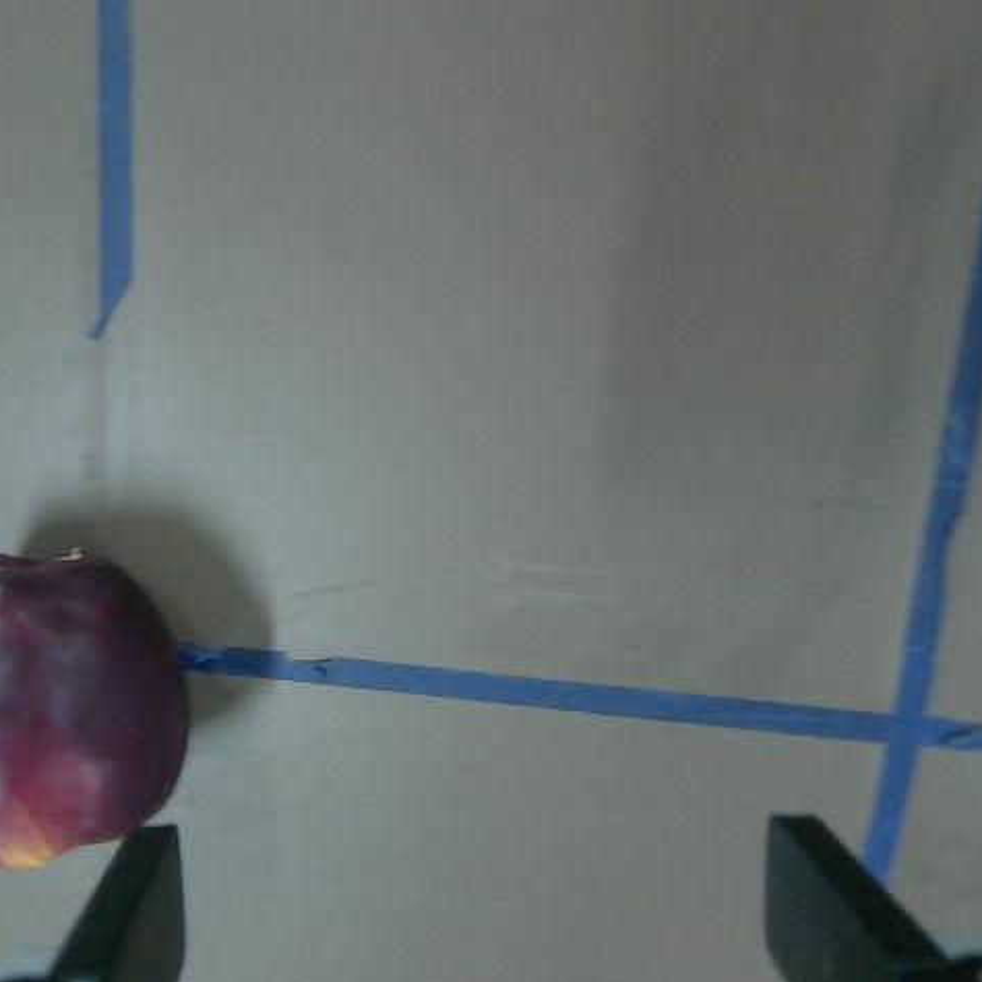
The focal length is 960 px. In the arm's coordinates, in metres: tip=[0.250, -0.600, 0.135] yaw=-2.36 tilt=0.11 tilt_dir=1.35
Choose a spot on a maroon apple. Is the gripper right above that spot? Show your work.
Maroon apple: at (46, 712)
Going straight down, the gripper lands at: (479, 608)
Offset right in the image ≈ -0.112 m
Offset up in the image ≈ -0.012 m
Image right, in the arm's axes = (cos(yaw), sin(yaw)) = (cos(-2.36), sin(-2.36)) = (-0.710, -0.704)
Image up, in the arm's axes = (-sin(yaw), cos(yaw)) = (0.704, -0.710)
Move = offset right × image right + offset up × image up = -0.112 × (-0.710, -0.704) + (-0.012) × (0.704, -0.710) = (0.071, 0.087) m
New position = tip + move = (0.250, -0.600) + (0.071, 0.087) = (0.321, -0.513) m
Distance to move = √(0.071² + 0.087²) = 0.112 m
Lined up (within 0.02 m)? 0.112 ≥ 0.02, so no
